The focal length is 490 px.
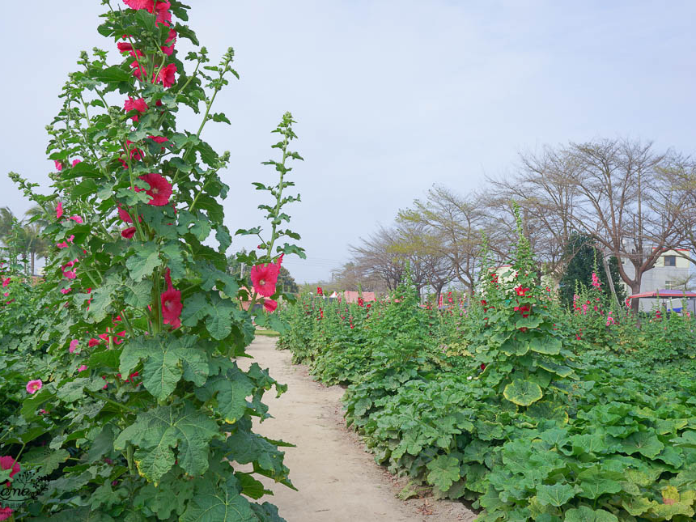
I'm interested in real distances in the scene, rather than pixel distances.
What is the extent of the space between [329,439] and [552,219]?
20.0 m

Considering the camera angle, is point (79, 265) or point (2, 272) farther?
point (2, 272)

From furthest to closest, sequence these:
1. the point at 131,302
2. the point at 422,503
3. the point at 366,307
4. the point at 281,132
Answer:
the point at 366,307
the point at 422,503
the point at 281,132
the point at 131,302

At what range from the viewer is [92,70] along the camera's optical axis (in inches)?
79.3

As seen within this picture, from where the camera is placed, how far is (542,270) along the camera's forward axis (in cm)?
616

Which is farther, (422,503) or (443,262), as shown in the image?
(443,262)

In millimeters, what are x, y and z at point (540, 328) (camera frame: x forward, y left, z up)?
(4725, -1860, -658)

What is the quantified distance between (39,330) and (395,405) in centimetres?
338

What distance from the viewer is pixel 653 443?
11.0ft

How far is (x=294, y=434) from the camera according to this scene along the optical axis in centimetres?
611

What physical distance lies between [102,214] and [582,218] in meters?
23.5

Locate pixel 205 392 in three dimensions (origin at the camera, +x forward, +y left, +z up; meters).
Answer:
(1.98, 0.57, -0.52)

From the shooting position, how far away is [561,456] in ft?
10.9

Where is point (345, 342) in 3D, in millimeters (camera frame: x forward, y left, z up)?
(9573, 34, -1590)

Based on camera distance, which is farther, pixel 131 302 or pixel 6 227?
pixel 6 227

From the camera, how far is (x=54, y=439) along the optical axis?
2.27 meters

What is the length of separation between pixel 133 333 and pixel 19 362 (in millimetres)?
1990

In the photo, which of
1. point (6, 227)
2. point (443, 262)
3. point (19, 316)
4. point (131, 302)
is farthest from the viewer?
point (6, 227)

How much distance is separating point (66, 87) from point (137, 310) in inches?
42.9

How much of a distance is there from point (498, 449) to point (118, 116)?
341cm

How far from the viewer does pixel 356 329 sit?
10.3 meters

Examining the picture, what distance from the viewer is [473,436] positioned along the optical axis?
4252 mm

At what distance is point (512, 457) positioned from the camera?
3.39 metres
